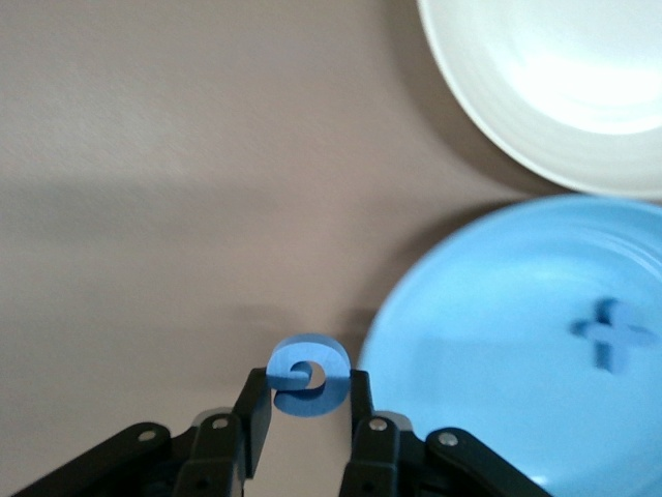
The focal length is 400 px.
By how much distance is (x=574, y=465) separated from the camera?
0.707ft

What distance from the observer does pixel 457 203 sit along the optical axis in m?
0.195

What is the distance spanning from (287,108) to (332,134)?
25mm

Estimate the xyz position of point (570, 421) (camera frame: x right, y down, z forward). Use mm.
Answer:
(126, 90, 211)

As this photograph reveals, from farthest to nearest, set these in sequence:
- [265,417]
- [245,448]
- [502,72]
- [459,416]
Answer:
1. [459,416]
2. [502,72]
3. [265,417]
4. [245,448]

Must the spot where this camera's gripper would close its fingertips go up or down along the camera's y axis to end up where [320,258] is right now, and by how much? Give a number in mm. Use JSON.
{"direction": "up", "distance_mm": 60}

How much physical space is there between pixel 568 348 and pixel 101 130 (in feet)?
0.841

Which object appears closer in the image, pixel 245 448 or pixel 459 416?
pixel 245 448

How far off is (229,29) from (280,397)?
0.534 ft

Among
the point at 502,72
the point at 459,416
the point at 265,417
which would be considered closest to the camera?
the point at 265,417

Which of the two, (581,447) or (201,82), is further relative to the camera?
(581,447)

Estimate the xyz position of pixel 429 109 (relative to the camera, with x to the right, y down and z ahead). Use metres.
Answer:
(0.045, -0.067, 0.188)

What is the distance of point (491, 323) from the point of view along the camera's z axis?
0.200 meters

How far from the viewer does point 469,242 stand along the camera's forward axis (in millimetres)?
178

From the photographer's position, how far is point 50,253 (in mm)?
204

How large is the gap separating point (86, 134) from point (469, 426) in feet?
0.798

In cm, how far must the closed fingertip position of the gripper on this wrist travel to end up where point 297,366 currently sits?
2.2

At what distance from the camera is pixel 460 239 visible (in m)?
0.175

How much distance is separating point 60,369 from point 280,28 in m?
0.210

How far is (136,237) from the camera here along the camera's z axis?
0.201m

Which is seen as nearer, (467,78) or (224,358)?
(467,78)

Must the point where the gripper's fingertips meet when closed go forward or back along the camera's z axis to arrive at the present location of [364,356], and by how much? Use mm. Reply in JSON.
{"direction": "forward", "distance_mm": 19}

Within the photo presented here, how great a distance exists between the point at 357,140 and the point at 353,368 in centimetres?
11.6

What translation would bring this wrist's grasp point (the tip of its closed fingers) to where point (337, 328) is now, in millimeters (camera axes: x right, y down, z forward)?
(12, -23, 44)

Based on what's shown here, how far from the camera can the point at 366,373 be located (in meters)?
0.158

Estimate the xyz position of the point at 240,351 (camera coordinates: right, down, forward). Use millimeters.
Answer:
(-50, 52, 212)

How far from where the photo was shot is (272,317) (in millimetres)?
208
